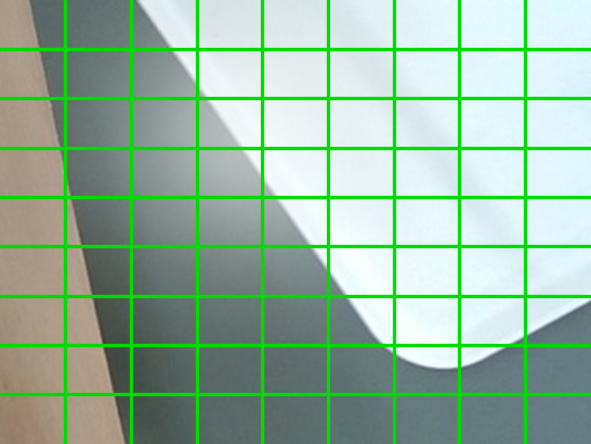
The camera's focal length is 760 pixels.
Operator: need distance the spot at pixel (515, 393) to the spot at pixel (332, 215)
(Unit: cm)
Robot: ~11.3 cm.
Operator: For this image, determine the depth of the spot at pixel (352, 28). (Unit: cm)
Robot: ~33.2 cm.
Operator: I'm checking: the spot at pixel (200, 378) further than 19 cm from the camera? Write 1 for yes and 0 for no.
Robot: 1
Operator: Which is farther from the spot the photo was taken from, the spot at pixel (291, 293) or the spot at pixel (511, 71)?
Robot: The spot at pixel (291, 293).
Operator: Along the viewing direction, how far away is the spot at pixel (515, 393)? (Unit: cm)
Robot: ~34.7 cm.
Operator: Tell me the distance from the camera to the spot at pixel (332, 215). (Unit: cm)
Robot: ~35.3 cm.
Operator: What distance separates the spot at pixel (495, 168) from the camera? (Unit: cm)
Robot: ~32.6 cm.
